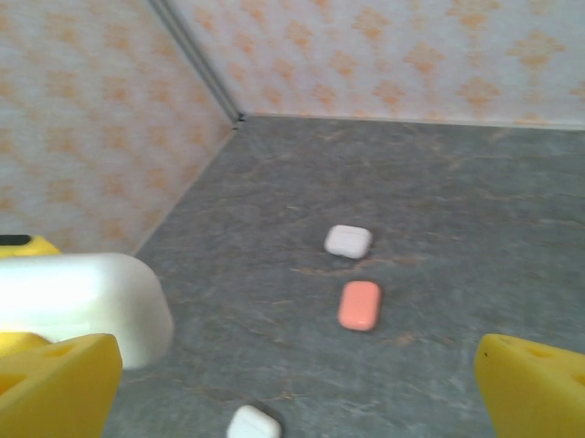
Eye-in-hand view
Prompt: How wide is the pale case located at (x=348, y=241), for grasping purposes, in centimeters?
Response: 4.3 cm

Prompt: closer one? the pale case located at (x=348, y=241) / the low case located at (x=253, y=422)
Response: the low case

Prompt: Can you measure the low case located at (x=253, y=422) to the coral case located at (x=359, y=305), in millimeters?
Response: 175 mm

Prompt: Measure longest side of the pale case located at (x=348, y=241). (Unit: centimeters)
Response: 6.3 cm

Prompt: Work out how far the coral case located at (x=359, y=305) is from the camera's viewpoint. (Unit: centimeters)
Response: 41.8 cm

